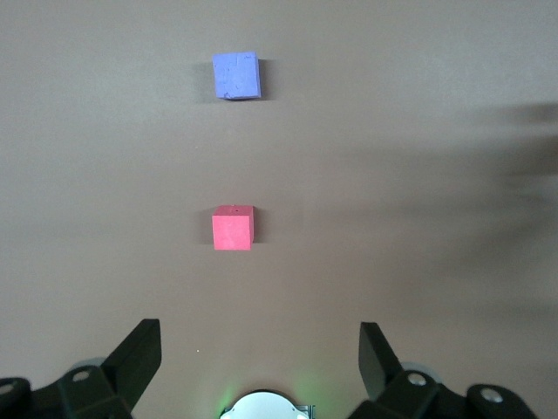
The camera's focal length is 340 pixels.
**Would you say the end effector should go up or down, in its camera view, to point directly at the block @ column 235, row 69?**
Up.

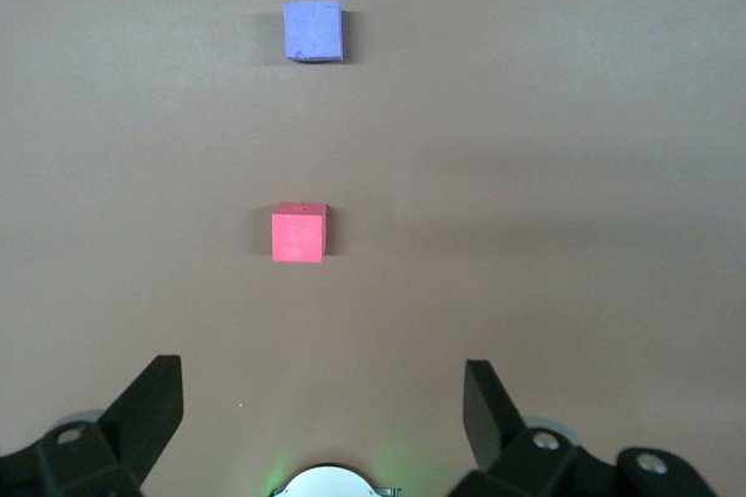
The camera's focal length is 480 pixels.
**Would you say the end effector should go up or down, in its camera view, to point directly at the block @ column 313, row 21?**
Up.

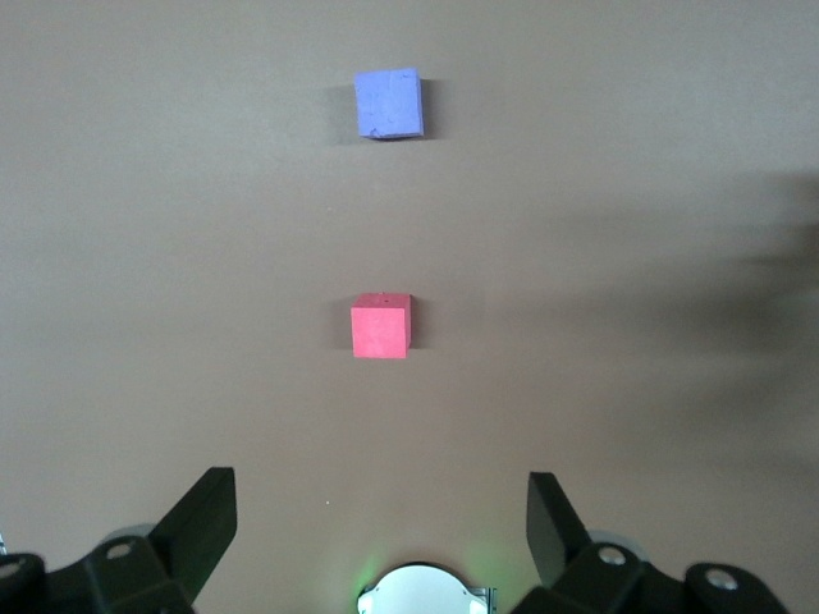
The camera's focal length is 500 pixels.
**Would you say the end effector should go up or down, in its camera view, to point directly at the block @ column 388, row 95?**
Up.

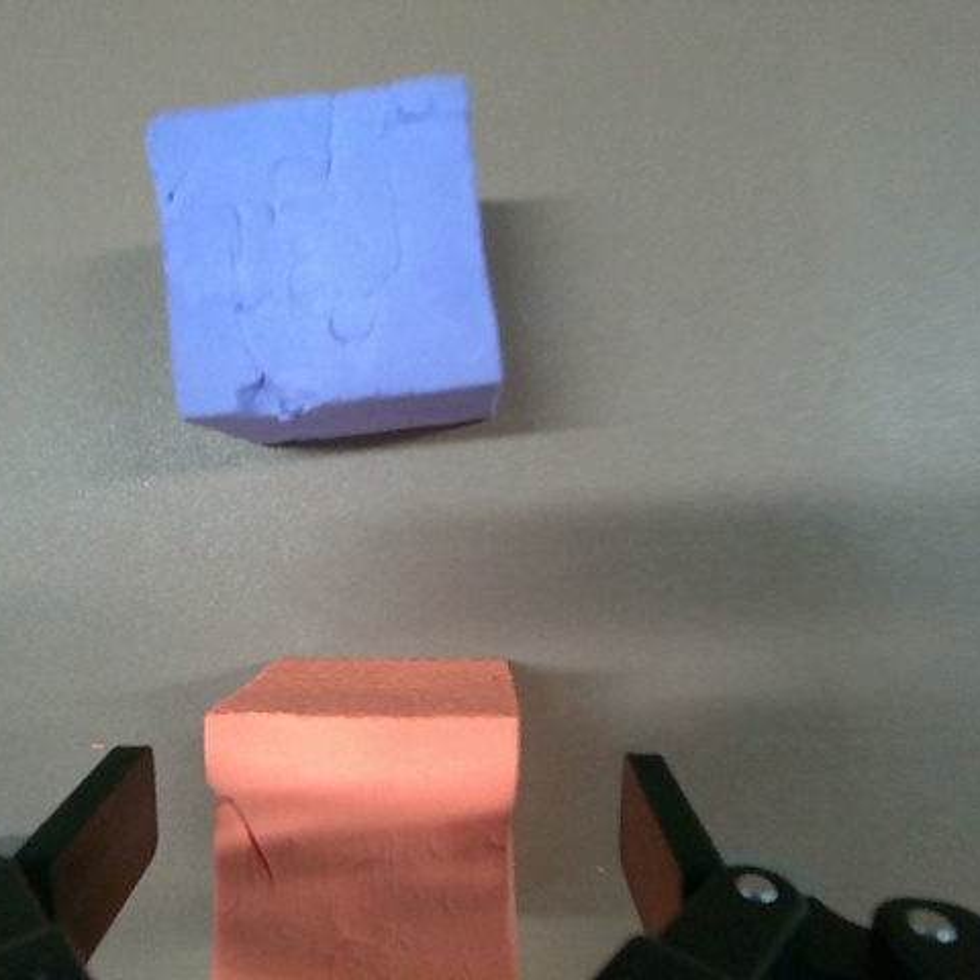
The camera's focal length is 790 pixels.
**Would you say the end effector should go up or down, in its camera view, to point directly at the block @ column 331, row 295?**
Up.

